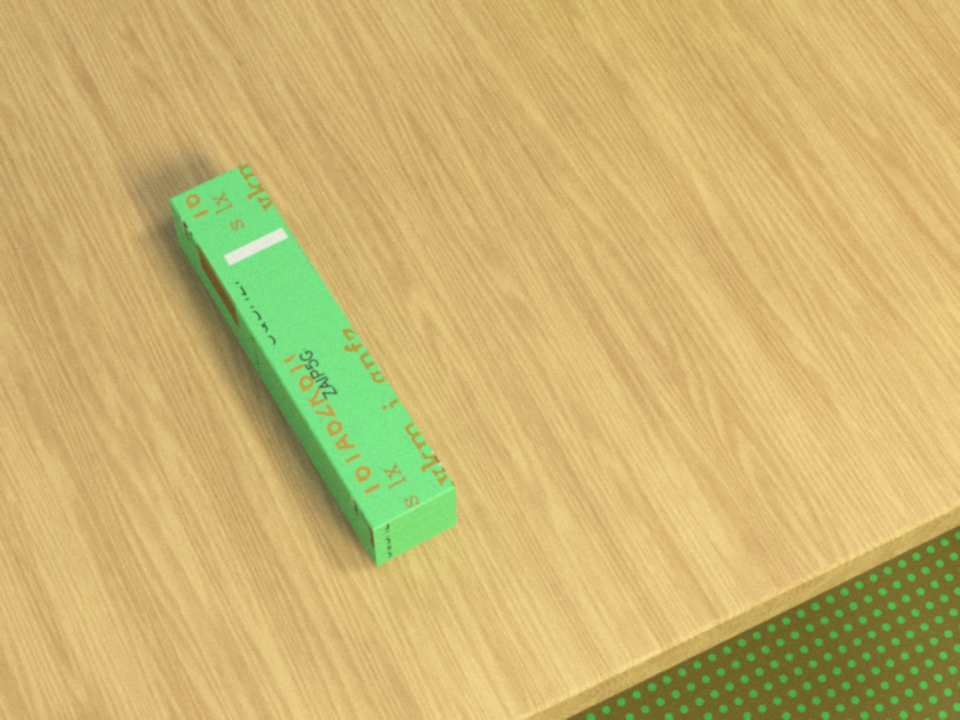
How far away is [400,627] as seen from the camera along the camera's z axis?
922 millimetres

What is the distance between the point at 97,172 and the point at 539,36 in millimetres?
234

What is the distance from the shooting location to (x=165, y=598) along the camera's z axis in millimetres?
929

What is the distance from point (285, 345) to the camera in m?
0.946

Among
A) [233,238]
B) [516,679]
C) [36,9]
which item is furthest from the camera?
[36,9]

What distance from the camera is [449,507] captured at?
3.037ft

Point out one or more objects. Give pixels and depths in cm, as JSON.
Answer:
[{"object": "box", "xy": [315, 365], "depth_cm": 94.1}]

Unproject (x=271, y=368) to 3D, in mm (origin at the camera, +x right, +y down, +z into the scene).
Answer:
(-93, 4, 944)

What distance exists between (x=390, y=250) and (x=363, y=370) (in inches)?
3.81

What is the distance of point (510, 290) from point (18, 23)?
0.298m

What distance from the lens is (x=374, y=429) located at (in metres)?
0.925

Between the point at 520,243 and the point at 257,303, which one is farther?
the point at 520,243

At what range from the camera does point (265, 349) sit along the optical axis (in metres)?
0.945

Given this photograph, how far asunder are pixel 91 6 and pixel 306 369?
0.883 ft

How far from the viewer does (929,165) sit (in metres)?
1.040

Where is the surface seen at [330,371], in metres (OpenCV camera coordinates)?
(-0.066, 0.005, 0.939)

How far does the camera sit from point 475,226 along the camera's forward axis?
1023mm
